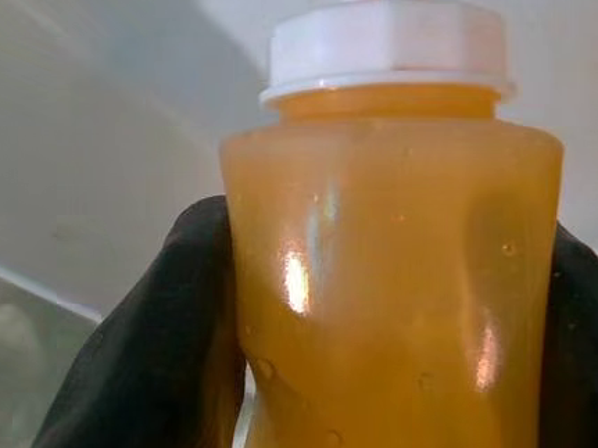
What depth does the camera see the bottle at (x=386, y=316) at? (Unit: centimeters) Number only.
7
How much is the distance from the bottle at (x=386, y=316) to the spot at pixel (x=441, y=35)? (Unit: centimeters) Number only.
3
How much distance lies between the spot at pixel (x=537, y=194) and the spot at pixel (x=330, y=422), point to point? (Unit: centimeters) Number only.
4
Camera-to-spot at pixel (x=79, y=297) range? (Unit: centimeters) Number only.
21
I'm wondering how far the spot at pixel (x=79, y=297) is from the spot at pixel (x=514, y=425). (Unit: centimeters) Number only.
17
